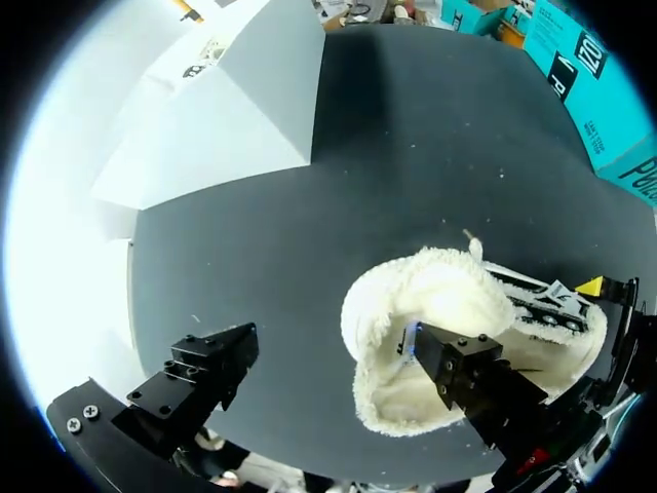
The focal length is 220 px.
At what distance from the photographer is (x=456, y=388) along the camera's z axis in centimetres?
6.5

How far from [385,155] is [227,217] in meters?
0.182

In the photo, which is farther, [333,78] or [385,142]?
[333,78]

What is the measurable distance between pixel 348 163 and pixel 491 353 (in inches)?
7.35

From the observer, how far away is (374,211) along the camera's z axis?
0.183m

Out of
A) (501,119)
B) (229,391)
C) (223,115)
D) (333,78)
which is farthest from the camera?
(333,78)

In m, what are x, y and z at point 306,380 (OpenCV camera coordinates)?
(-0.031, 0.123, 0.185)

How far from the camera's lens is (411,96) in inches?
7.16

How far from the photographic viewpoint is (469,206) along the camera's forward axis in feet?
0.531

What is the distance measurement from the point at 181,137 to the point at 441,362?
0.229m

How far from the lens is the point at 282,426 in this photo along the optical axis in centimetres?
18.7

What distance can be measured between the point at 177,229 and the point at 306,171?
212 mm

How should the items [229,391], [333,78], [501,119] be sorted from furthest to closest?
[333,78], [501,119], [229,391]

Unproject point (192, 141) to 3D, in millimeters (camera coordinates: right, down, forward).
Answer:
(-122, -95, 133)

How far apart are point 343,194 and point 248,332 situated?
0.141 meters

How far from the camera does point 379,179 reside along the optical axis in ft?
0.604

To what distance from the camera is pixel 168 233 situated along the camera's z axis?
25.6 cm

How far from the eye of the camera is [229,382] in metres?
0.073

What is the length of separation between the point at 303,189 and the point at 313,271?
80 mm

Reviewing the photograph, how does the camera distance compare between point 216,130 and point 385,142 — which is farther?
point 385,142

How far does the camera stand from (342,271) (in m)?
0.185

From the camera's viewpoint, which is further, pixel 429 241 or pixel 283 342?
pixel 283 342

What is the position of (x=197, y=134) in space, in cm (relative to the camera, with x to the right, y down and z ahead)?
(-11.2, -9.6, 12.5)
